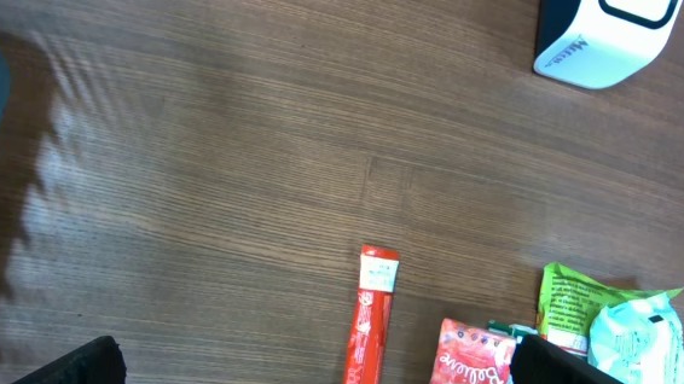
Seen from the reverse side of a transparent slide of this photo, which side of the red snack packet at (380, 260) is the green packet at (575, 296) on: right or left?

left

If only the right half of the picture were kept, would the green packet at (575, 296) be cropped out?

no

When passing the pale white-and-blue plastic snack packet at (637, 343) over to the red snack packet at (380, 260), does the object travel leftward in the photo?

yes

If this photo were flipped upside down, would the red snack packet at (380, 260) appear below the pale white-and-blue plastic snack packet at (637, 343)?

yes

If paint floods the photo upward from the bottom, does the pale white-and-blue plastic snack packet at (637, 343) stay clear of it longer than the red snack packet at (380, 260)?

no

